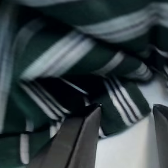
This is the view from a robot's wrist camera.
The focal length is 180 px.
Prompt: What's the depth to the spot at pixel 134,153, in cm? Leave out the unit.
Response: 10.0

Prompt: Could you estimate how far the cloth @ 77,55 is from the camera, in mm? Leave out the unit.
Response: 83

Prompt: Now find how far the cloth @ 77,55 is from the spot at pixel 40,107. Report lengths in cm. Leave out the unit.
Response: 3.6

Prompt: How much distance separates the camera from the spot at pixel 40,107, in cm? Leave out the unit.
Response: 10.0

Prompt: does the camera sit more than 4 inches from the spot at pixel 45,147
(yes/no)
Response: no

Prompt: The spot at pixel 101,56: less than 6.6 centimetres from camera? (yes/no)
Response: no

